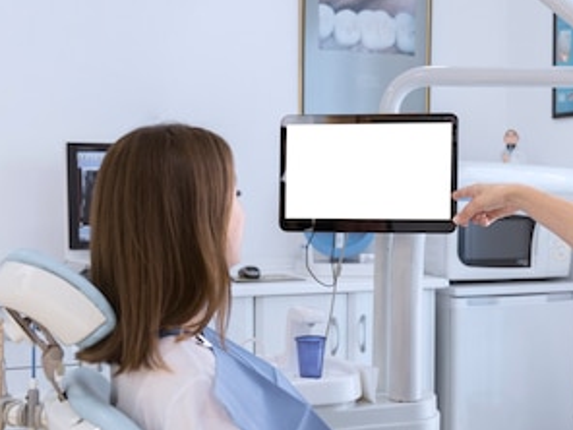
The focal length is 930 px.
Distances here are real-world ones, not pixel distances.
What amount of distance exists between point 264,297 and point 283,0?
1138mm

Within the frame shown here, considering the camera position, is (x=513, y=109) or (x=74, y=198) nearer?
(x=74, y=198)

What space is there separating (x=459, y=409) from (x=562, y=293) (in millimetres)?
551

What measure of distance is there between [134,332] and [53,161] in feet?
6.51

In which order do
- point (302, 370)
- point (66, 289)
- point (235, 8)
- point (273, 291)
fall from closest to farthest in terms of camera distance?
point (66, 289), point (302, 370), point (273, 291), point (235, 8)

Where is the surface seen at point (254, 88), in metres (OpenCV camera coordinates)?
(-0.11, -0.44, 3.29)

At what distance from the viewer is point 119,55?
3.12 m

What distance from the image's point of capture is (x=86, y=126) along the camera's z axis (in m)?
3.09

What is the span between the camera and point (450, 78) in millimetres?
1740

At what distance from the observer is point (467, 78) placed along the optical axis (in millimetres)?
1732

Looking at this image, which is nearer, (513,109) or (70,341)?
(70,341)

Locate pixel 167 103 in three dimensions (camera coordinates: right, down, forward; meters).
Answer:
(-0.40, -0.37, 3.19)

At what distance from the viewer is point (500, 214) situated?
5.35 feet

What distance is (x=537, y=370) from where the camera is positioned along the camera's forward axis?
10.0ft

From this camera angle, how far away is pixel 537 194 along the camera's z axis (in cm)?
159

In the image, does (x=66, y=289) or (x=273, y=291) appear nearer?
(x=66, y=289)

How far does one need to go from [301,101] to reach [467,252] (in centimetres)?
82

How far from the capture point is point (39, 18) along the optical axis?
3039mm

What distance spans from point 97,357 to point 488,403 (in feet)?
6.66

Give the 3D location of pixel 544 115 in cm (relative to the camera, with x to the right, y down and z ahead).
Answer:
(97, -38, 346)

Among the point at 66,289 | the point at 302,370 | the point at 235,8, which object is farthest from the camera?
the point at 235,8

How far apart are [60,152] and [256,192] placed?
2.18 feet

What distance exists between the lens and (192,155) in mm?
1200
